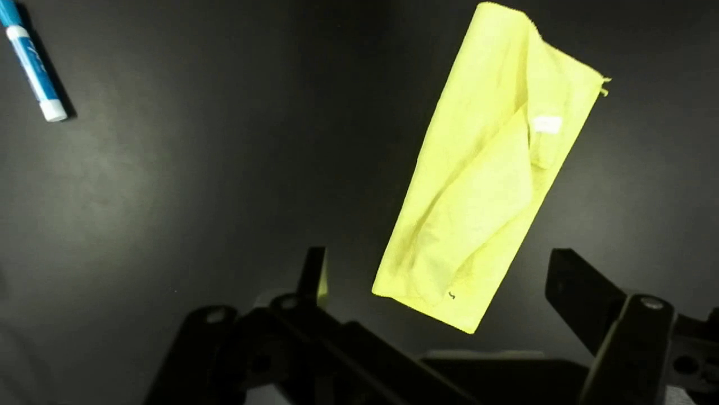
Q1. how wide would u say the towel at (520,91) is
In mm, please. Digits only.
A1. 148

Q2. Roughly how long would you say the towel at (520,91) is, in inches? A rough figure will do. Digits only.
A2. 12

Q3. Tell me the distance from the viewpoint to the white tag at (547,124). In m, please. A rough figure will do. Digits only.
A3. 0.42

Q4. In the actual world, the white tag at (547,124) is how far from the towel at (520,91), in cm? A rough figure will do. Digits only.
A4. 4

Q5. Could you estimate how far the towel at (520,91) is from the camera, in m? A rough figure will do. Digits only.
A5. 0.42

